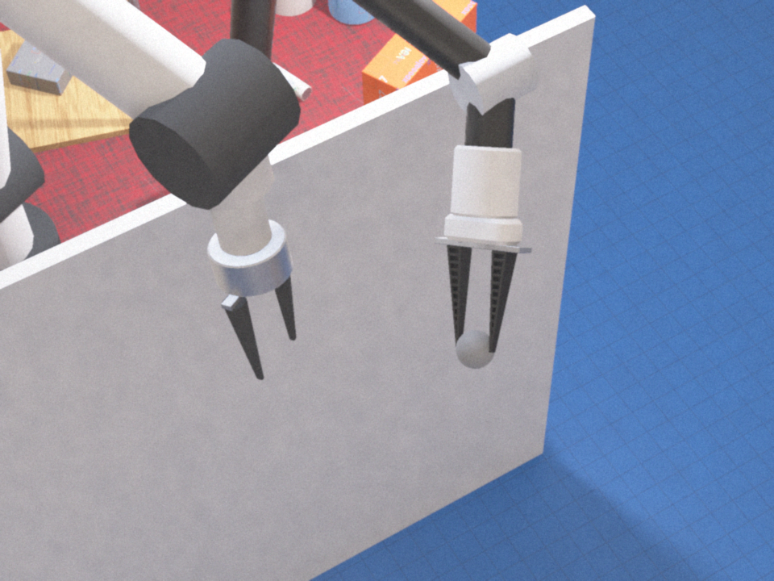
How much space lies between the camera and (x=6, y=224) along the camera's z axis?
1.82 metres

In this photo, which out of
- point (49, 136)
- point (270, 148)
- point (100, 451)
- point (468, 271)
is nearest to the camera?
point (270, 148)

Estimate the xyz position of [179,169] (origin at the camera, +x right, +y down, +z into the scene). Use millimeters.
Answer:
(-190, -111, 1392)

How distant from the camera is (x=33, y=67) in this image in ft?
6.75

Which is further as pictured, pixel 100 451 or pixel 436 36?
pixel 100 451

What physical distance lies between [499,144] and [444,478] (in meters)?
1.03

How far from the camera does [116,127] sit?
2.03 metres

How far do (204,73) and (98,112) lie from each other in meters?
0.70

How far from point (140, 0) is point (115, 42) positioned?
849 millimetres

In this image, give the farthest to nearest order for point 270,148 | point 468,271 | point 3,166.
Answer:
point 3,166 → point 468,271 → point 270,148

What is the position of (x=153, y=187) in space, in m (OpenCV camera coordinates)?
(-0.304, -0.134, 1.984)

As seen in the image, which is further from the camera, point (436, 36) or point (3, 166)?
point (3, 166)

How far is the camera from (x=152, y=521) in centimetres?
205.0

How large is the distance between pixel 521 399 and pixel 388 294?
0.51m

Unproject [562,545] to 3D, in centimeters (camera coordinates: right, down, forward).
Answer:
(28.6, 41.5, 248.2)

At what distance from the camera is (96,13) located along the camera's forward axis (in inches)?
53.50

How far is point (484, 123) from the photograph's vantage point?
150.7 centimetres

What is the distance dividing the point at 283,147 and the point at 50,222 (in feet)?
1.39

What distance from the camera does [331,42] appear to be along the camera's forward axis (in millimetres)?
2123

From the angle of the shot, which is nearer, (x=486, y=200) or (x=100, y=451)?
(x=486, y=200)

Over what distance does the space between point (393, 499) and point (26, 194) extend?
0.87m

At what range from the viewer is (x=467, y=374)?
2219mm

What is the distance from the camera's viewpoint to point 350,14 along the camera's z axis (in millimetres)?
2119
